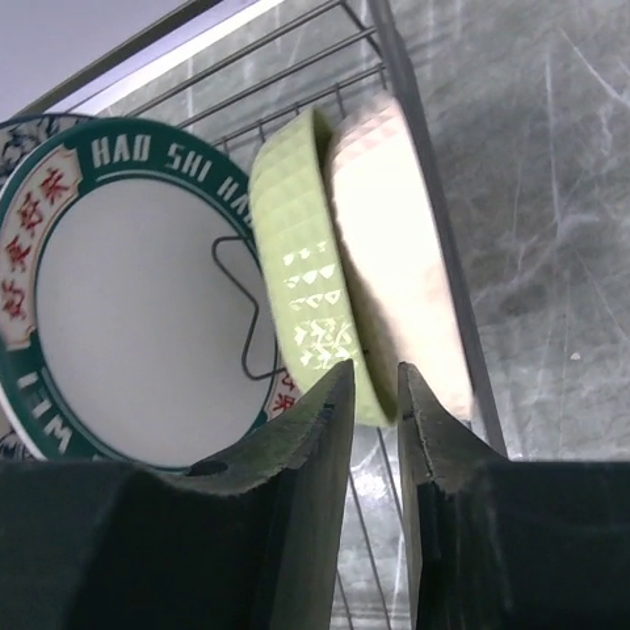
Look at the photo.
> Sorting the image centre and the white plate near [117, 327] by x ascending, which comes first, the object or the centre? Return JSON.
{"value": "the object"}
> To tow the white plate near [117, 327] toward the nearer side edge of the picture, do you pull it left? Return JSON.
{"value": "yes"}
